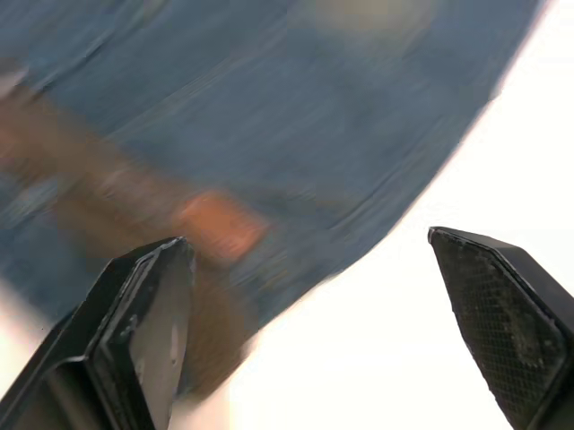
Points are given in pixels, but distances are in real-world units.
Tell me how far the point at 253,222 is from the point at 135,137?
0.084 metres

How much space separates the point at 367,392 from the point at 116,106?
204 mm

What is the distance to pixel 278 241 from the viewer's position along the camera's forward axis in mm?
178

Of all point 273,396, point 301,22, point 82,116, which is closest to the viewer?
point 273,396

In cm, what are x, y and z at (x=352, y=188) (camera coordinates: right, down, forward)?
(3.6, -1.3, 19.5)

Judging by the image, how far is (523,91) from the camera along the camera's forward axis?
25.7 cm

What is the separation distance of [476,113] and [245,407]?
22.5cm

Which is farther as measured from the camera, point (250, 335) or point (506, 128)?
point (506, 128)

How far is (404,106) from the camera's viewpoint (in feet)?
0.746

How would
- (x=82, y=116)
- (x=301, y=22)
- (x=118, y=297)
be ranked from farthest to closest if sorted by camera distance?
1. (x=301, y=22)
2. (x=82, y=116)
3. (x=118, y=297)

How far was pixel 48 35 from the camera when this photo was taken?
0.736 feet

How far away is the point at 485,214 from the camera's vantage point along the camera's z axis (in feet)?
0.670

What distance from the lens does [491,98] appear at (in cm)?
24.6

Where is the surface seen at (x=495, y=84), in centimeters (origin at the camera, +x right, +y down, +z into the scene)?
(15.1, -9.3, 25.1)

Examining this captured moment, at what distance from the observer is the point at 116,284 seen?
67 mm

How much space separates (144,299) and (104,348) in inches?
0.46

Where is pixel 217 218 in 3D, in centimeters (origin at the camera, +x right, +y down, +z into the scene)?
(-3.5, 0.3, 17.9)

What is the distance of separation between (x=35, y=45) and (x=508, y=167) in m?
0.309

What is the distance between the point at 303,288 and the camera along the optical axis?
0.171 meters

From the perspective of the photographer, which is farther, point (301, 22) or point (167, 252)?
point (301, 22)

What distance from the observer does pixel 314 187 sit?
0.193 metres

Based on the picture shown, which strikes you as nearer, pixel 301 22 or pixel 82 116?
pixel 82 116

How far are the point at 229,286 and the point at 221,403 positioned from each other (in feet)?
0.162
